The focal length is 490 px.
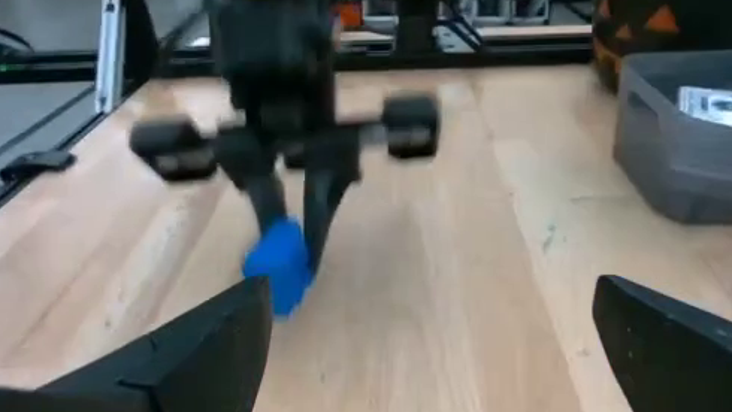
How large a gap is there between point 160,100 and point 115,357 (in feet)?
1.87

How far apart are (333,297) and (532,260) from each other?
0.13 meters

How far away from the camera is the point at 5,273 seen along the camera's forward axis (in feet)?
1.09

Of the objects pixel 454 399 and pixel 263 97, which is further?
pixel 263 97

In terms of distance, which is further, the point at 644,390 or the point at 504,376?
the point at 504,376

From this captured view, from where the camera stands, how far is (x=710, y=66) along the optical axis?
0.39m

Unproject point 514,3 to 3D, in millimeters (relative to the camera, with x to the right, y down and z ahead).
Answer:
(631, -857, 2036)

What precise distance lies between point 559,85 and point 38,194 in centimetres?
52.6

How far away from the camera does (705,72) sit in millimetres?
388

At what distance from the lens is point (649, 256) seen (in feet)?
0.99

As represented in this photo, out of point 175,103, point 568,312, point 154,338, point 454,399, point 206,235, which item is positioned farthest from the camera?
point 175,103

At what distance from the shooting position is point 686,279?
0.928 ft

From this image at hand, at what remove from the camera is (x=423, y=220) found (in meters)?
0.35

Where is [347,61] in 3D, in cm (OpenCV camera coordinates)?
(-2.3, -18.2, 62.0)

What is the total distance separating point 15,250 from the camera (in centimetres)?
35.7

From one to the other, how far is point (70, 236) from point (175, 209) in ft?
0.24

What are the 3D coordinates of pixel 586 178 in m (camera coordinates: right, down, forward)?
(0.179, -0.022, 0.384)

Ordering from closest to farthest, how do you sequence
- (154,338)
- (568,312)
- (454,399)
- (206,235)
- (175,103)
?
(154,338), (454,399), (568,312), (206,235), (175,103)

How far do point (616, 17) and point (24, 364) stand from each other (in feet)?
1.82

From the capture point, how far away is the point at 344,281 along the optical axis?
305 mm

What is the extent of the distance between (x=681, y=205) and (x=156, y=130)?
35.3cm

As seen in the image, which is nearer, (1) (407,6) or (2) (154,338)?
(2) (154,338)

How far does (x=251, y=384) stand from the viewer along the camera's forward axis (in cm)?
9.5
